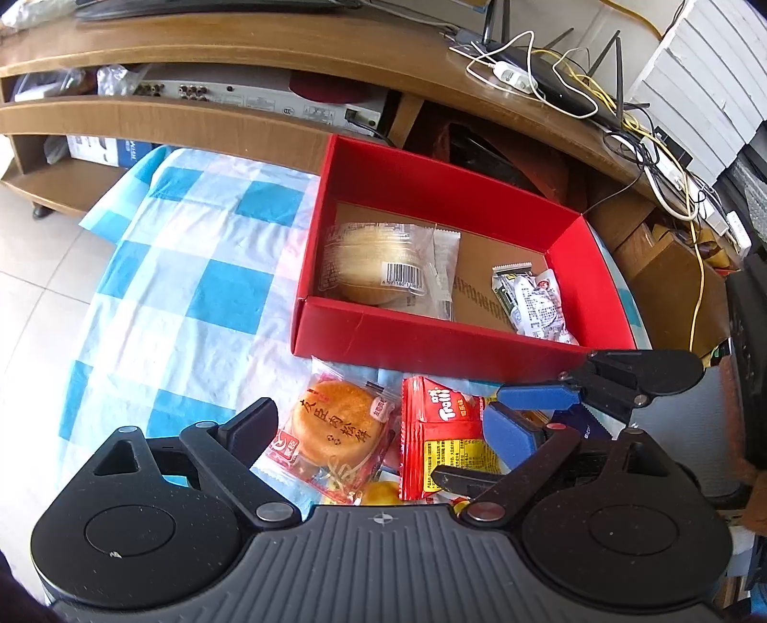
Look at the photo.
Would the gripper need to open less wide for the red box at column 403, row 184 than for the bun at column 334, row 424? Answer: No
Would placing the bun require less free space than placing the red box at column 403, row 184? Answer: Yes
